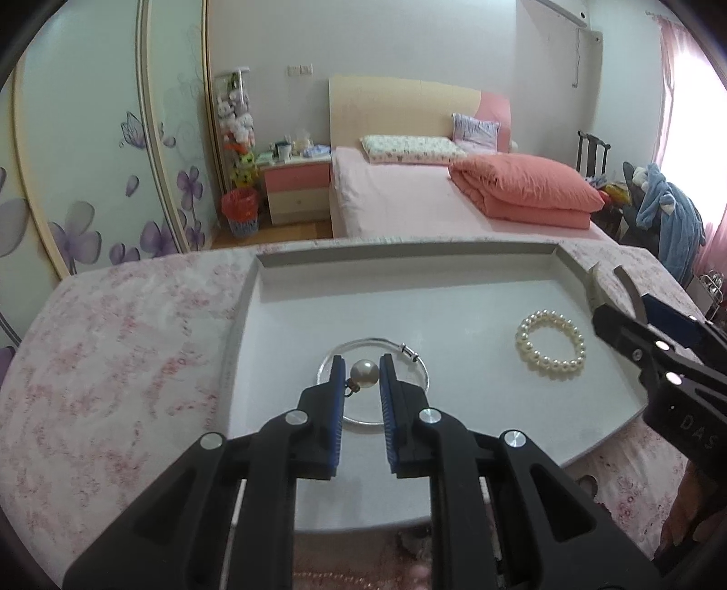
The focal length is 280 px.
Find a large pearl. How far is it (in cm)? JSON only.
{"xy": [364, 371], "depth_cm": 12.2}
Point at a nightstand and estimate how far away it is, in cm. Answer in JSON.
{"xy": [296, 185], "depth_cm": 171.1}
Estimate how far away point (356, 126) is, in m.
1.738
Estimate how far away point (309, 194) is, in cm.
176.1
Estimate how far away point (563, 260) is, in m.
0.254
